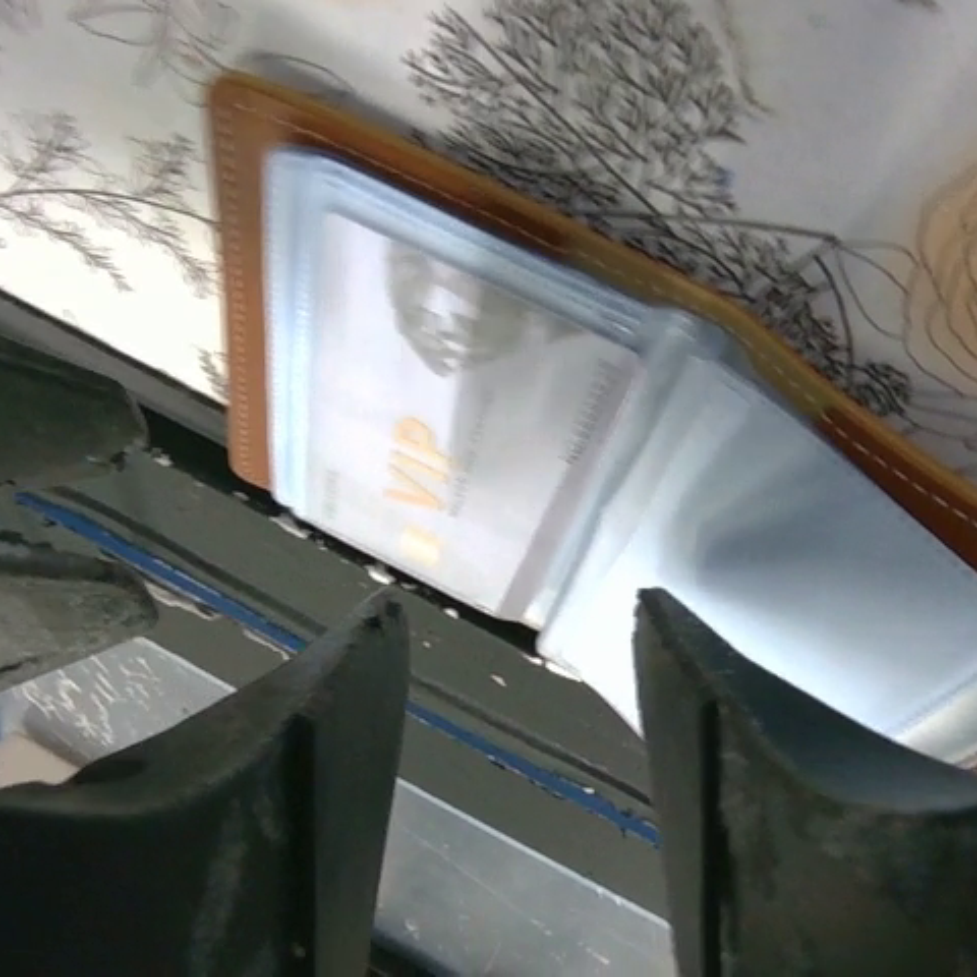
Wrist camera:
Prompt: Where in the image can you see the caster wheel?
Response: No caster wheel in this image.

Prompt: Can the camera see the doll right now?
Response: No.

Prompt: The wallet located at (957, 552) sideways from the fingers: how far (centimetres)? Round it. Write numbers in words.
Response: Right six centimetres.

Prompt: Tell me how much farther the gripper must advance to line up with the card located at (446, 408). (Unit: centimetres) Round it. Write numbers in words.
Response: Three centimetres.

